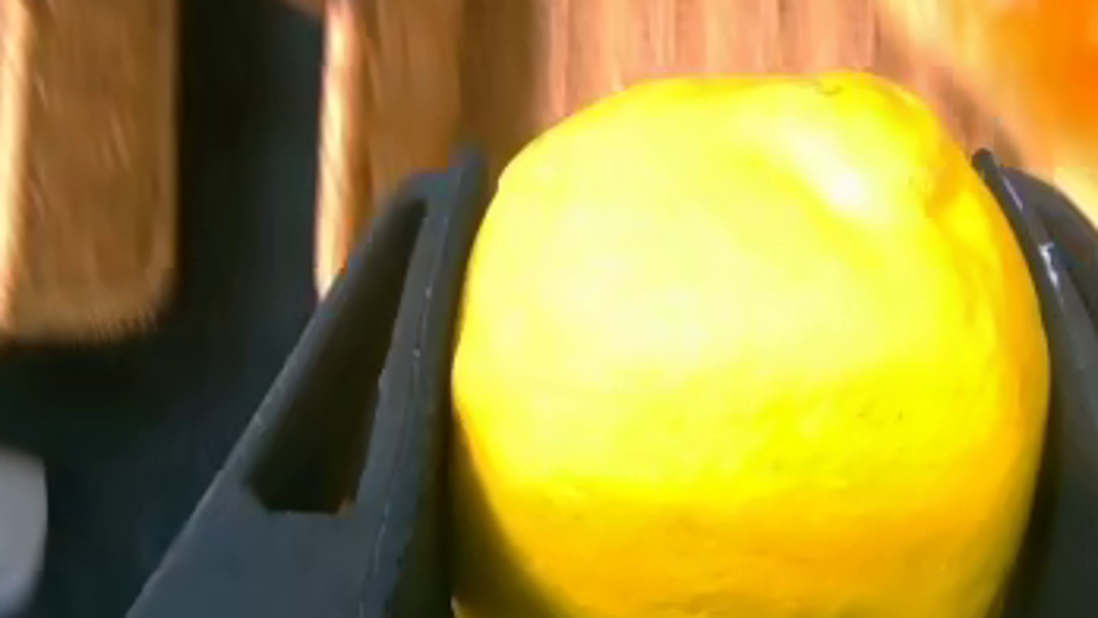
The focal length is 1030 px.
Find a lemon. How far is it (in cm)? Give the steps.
Location: (752, 361)
Edge pixels: (459, 424), (1042, 424)
Size in pixels = 1042 − 459 = 583 px
True size ≈ 5.5 cm
Distance from the camera = focal length × true size / size in pixels = 1030 × 5.5 / 583 = 9.7 cm
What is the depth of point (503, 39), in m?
0.289
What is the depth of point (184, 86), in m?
0.311
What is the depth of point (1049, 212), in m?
0.118
